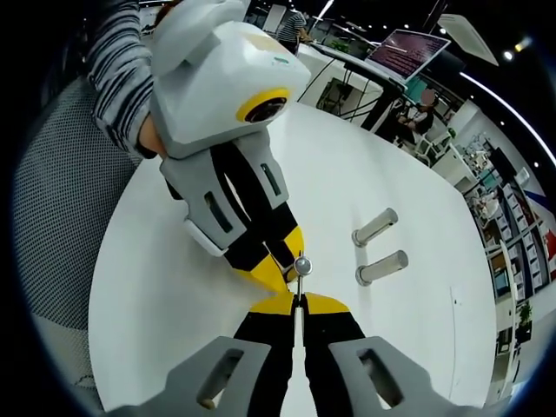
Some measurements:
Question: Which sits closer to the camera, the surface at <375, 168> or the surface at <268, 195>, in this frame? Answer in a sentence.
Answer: The surface at <268, 195> is the nearer one.

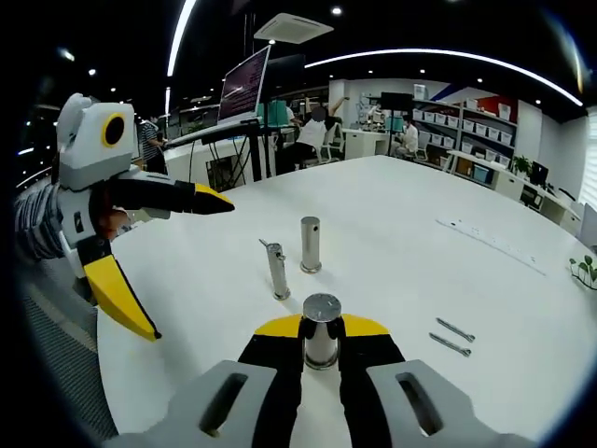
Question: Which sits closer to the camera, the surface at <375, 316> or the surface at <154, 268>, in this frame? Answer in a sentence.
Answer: The surface at <375, 316> is the nearer one.

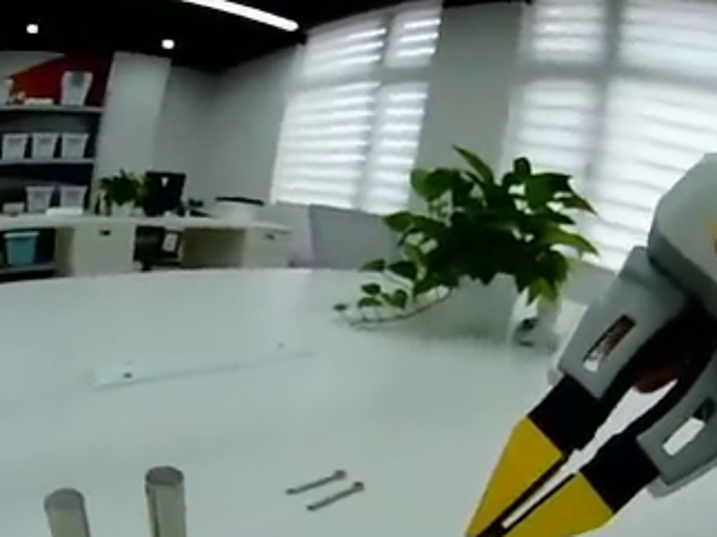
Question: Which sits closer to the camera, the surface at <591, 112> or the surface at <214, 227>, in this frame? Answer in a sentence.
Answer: The surface at <591, 112> is the nearer one.

